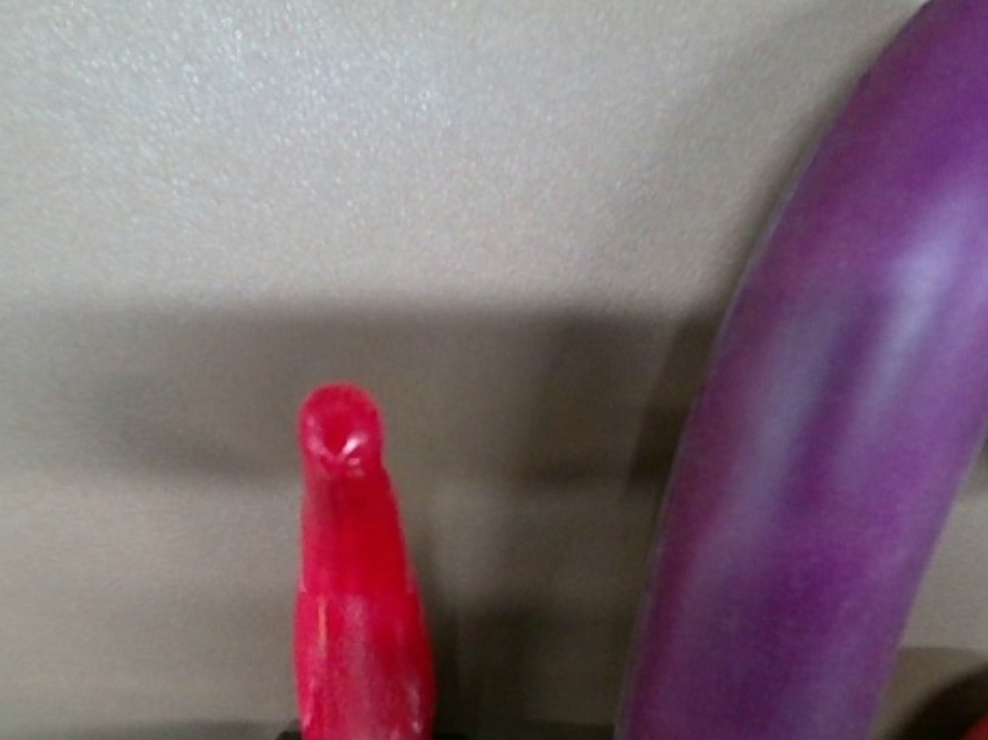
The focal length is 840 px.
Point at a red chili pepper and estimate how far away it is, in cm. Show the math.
Position in the image: (362, 633)
Opposite edges: (295, 679), (433, 679)
Size in pixels = 433 - 295 = 138 px
True size ~ 2.3 cm
Distance from the camera = focal length * true size / size in pixels = 840 * 2.3 / 138 = 14.0 cm
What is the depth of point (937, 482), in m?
0.114
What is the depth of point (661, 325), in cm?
14.2
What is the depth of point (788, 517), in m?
0.115
